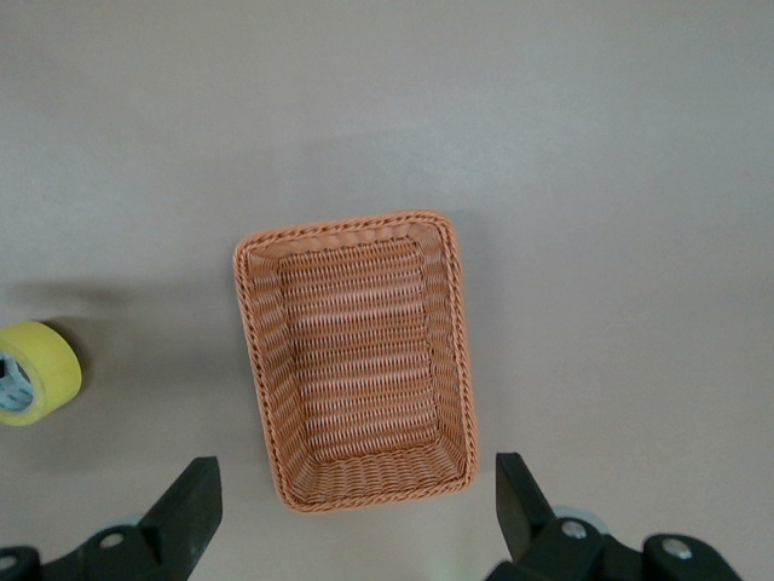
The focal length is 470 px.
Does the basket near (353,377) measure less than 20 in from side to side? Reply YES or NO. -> YES
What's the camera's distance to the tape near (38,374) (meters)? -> about 0.512 m
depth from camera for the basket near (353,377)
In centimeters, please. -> about 59.2 cm
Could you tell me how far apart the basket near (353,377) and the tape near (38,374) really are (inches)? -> about 13.9 in
